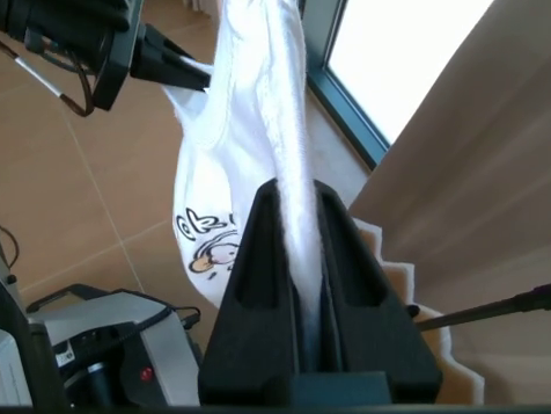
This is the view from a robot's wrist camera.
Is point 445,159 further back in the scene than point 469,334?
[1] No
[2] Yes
[1]
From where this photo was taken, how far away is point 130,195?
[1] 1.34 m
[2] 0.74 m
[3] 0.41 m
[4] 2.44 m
[1]
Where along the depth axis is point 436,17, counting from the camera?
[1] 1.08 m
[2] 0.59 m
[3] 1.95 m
[1]
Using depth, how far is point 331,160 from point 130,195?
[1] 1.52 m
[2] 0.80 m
[2]
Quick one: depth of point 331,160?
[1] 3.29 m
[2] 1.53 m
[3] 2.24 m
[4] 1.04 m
[2]
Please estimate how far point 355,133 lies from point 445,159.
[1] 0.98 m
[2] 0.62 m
[2]
